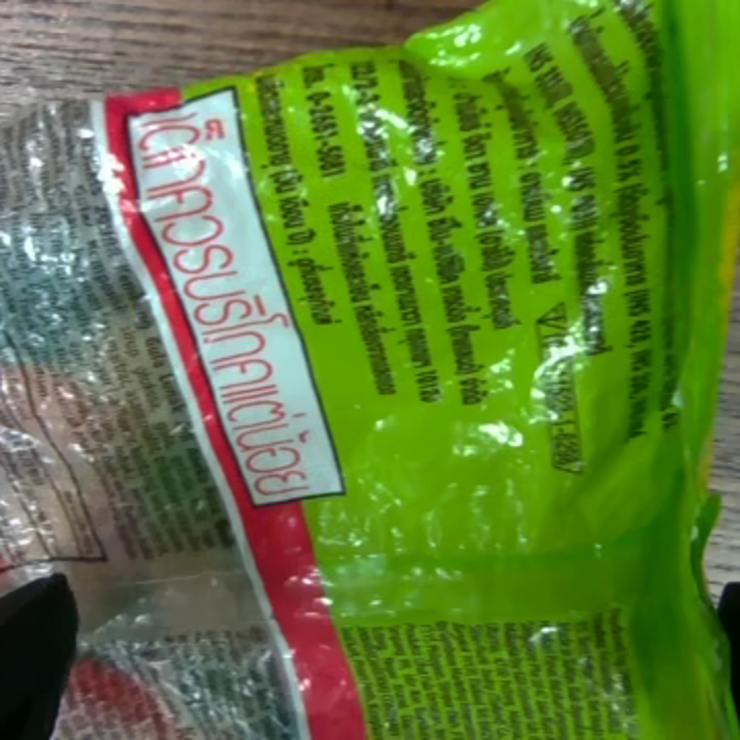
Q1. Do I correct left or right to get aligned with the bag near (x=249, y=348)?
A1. It's left for the bag near (x=249, y=348).

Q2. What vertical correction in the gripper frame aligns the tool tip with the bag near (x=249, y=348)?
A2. You'd move 3.7cm up.

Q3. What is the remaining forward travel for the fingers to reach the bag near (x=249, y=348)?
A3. 0.8cm in the pointing direction.

